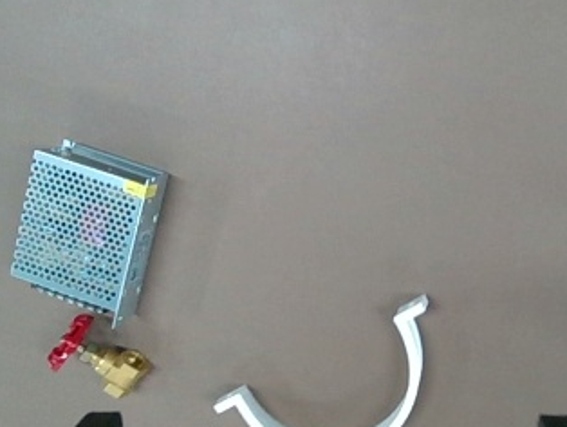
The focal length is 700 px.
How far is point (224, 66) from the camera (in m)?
0.563
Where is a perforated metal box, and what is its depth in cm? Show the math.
Pixel: (92, 203)
Endpoints: (68, 301), (104, 153)
Size in the image = √((104 - 68)² + (301 - 153)²) = 152 px
Physical size ≈ 12.4 cm
Depth = focal length × physical size / size in the image = 700 × 12.4 / 152 = 57.1 cm
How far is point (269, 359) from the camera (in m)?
0.592
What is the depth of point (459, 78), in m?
0.537
